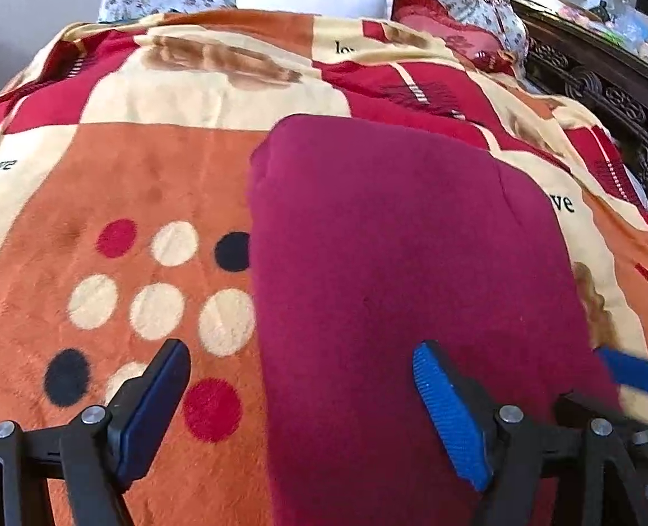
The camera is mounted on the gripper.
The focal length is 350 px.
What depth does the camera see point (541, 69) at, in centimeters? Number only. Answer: 99.6
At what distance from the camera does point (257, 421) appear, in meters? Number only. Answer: 0.147
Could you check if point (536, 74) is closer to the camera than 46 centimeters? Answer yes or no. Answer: no
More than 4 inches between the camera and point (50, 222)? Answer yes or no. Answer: yes
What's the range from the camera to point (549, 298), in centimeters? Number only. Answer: 14.0
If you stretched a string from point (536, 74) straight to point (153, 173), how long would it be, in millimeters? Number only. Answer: 1444
